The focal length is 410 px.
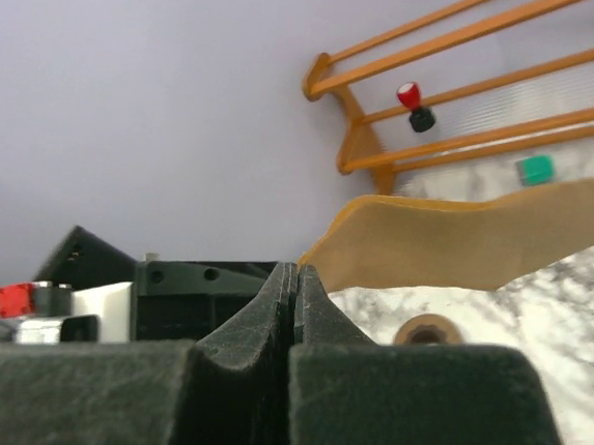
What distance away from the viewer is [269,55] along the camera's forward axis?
672 millimetres

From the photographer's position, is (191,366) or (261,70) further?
(261,70)

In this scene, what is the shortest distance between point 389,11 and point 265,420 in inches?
31.12

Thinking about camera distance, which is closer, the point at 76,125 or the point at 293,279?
the point at 293,279

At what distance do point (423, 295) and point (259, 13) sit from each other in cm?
51.6

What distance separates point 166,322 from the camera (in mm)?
261

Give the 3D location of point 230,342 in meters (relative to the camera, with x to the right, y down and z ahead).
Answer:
(-0.013, 0.023, 0.078)

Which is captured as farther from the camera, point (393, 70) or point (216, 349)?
point (393, 70)

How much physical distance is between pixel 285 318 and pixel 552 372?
1.660ft

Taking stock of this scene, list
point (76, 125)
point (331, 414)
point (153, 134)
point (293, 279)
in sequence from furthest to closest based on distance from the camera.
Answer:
1. point (153, 134)
2. point (76, 125)
3. point (293, 279)
4. point (331, 414)

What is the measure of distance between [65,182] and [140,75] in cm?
20.4

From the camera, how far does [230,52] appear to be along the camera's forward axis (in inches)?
25.51

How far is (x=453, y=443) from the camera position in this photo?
28mm

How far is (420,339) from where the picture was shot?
0.57 metres

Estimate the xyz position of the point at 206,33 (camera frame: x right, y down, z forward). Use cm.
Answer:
(-13.8, -29.0, 62.4)

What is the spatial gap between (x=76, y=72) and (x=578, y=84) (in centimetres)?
72.0

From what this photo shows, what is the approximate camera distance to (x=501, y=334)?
52.7cm

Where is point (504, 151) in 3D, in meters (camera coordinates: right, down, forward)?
(0.376, -0.129, 0.717)

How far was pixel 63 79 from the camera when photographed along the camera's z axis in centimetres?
58.3

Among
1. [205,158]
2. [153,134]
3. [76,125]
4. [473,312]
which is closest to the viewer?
[473,312]

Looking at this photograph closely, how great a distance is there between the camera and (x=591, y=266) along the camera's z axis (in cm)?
51.3

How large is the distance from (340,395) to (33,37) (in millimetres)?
682

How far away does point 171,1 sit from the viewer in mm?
590
